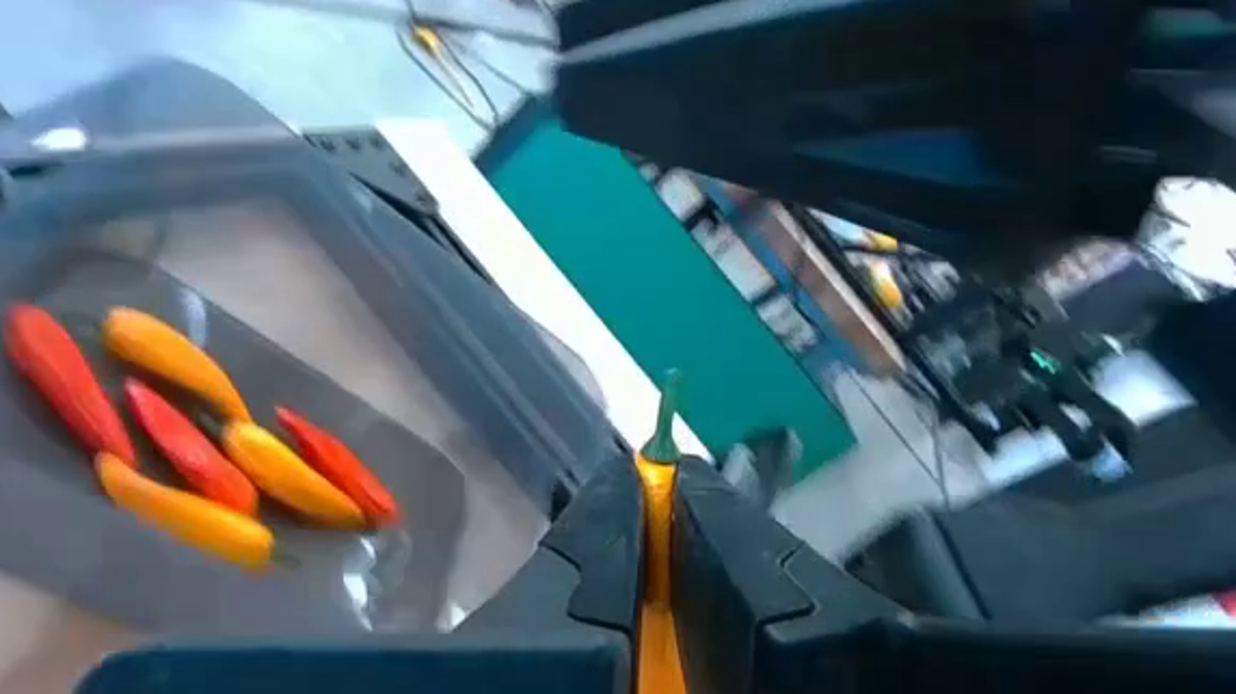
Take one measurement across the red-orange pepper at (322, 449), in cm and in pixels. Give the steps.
Real size ≈ 6.0 cm
Edge pixels: (277, 407), (396, 518)
Size in the image = √((396 - 277)² + (518 - 407)²) = 163 px
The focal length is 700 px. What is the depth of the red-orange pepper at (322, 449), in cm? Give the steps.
Depth = focal length × real size / size in the image = 700 × 6.0 / 163 = 25.8 cm
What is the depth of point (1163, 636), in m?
0.036
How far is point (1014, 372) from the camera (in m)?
1.383
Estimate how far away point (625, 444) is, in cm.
40.3
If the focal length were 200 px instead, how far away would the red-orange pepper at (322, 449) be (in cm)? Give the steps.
Depth = focal length × real size / size in the image = 200 × 6.0 / 163 = 7.4 cm
